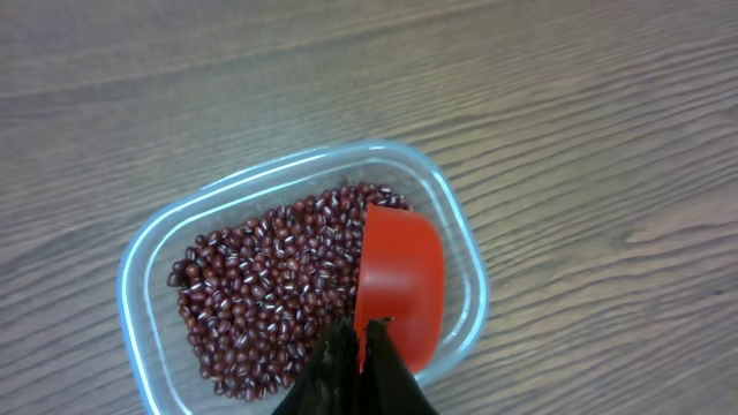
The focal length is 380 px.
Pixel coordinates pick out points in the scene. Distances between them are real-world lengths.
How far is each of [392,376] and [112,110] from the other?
0.265 metres

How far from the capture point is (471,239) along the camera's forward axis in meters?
0.178

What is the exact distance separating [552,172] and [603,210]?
4.6 centimetres

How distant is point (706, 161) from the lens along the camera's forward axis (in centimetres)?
28.7

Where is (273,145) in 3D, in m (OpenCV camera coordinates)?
(-0.062, -0.040, 0.251)

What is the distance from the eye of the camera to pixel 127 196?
23.4cm

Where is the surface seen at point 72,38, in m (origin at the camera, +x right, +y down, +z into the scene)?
(-0.199, -0.113, 0.251)

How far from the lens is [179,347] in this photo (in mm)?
178

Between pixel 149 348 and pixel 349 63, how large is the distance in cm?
21.4

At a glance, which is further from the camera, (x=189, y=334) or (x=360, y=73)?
(x=360, y=73)

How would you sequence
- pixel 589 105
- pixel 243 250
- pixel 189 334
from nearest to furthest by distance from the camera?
pixel 189 334
pixel 243 250
pixel 589 105

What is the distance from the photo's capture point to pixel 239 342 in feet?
0.627

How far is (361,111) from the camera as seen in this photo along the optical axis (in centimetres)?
26.4

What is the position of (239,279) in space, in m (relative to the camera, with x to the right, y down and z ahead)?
(-0.068, 0.040, 0.200)

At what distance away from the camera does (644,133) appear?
28.6 cm

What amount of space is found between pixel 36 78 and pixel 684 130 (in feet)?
1.537

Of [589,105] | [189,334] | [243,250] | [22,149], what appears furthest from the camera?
[589,105]

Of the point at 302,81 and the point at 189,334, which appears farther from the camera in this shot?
the point at 302,81

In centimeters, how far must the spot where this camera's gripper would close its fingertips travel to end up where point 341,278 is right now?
11.7

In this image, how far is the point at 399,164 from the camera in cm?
18.9

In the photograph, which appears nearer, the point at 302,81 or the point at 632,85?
the point at 302,81

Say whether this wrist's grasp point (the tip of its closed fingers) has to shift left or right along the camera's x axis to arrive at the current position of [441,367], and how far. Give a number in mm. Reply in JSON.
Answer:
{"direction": "right", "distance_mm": 34}

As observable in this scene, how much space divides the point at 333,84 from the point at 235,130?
0.246 feet

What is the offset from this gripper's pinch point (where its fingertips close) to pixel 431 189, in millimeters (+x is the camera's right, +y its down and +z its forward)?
(33, -43, 92)

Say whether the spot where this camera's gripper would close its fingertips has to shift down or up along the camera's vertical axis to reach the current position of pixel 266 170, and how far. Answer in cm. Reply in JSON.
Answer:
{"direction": "up", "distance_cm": 5.1}

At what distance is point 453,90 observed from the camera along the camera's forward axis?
0.903ft

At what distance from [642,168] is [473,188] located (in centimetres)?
13.6
